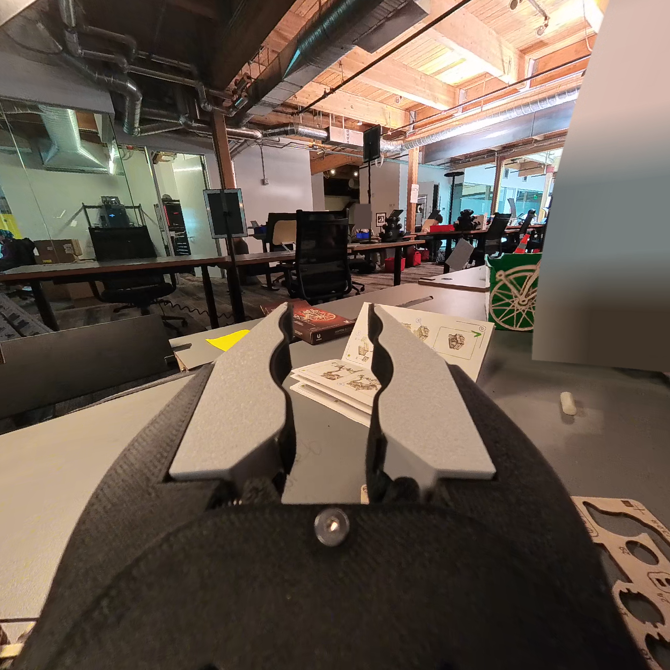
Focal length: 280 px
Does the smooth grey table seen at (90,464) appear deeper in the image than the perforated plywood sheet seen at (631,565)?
yes
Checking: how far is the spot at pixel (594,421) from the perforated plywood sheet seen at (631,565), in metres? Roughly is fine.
about 0.13 metres
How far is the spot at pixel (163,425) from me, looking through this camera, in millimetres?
about 73 millimetres
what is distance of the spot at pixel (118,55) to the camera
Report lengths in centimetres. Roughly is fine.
about 321 centimetres
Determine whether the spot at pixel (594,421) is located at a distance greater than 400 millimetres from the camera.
no
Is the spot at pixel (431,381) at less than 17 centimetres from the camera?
yes
